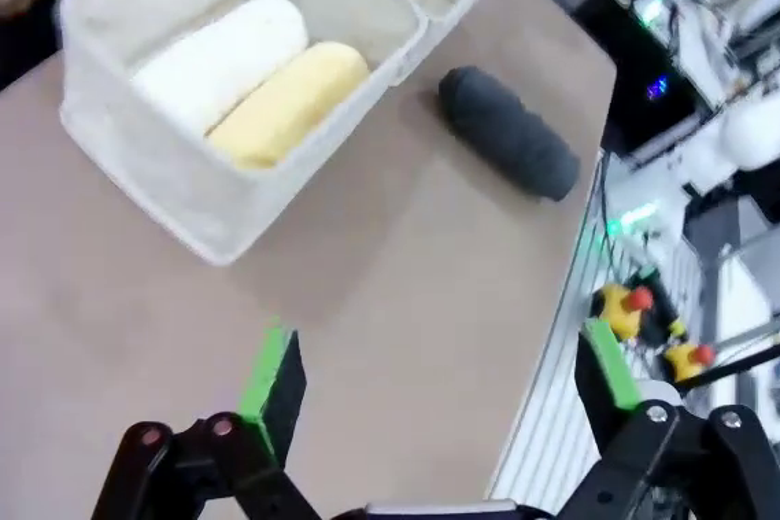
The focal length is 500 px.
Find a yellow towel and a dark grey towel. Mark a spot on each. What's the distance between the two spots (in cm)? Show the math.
Yellow towel: pixel (270, 122), depth ≈ 39.1 cm
Dark grey towel: pixel (510, 136), depth ≈ 58.9 cm
Offset in the image plane ≈ 22.7 cm
Depth offset = 58.9 − 39.1 = 19.8 cm
Total distance = √(offset in the image plane² + depth offset²) = √(22.7² + 19.8²) = 30.1 cm
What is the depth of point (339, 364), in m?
0.41
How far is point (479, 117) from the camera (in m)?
0.59
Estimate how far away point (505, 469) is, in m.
0.60
